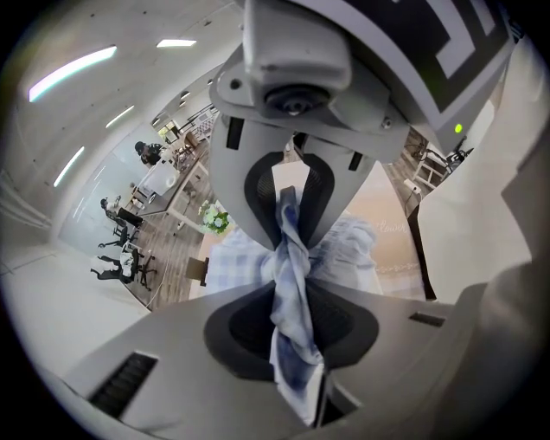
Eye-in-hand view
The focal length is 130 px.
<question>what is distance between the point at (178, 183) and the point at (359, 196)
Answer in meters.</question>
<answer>1.619 meters.</answer>
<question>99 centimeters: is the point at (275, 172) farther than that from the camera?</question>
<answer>No.</answer>
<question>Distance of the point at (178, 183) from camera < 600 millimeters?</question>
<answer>No.</answer>
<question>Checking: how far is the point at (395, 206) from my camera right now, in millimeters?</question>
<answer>412 millimeters.</answer>
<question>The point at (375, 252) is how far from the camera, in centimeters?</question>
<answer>37.1 centimeters.</answer>
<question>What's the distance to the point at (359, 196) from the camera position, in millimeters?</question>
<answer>490 millimeters.</answer>
